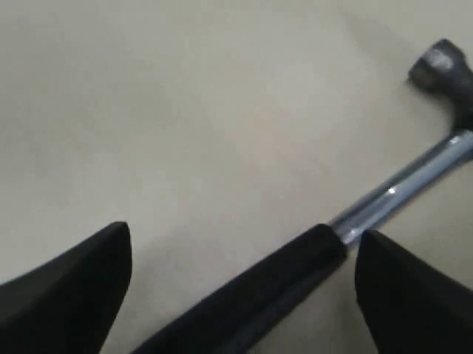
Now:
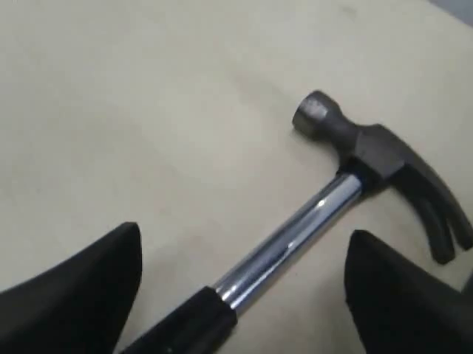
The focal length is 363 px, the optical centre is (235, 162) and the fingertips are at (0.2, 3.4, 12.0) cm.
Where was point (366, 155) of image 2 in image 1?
out of view
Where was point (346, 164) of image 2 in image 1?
[466, 121]
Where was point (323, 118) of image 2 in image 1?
[447, 70]
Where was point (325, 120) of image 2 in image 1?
[449, 73]
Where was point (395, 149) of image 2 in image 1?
out of view
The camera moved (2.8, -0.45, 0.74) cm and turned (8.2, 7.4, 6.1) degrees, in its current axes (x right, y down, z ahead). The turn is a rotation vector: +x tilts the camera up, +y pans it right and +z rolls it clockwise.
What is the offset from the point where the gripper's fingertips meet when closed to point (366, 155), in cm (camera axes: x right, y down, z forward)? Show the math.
Same point in image 1: out of view, so can't triangulate
Depth ≈ 16.5 cm
Right of the camera = (x - centre x) × depth / focal length = (366 - 235) × 16.5 / 363 = 6.0 cm
Down from the camera = (y - centre y) × depth / focal length = (155 - 162) × 16.5 / 363 = -0.3 cm
From the fingertips = (right, down, depth) - fingertips = (6.0, -0.3, 16.5) - (0.2, 3.4, 12.0) = (5.8, -3.7, 4.5) cm
Between the fingers? no
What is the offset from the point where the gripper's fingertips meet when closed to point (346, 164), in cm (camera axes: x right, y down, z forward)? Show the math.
Same point in image 1: (466, 121)
Lens distortion: small
With the camera's turn undone = (466, 121) rotated by (-8.2, -7.4, -6.1) degrees = (401, 154)
Shift in x = 401 - 346 = 55 px
Pixels from centre = 401 - 235 = 166 px
Depth = (focal length × move right - pixels from centre × move ahead) / shift = (363 × 2.8 - 166 × 0.74) / 55 = (1016.4 - 122.84) / 55 = 893.56 / 55 = 16.2 cm
Right of the camera = (x - centre x) × depth / focal length = (346 - 235) × 16.2 / 363 = 5.0 cm
Down from the camera = (y - centre y) × depth / focal length = (164 - 162) × 16.2 / 363 = 0.1 cm
From the fingertips = (right, down, depth) - fingertips = (5.0, 0.1, 16.2) - (0.2, 3.4, 12.0) = (4.8, -3.3, 4.2) cm
Between the fingers? no
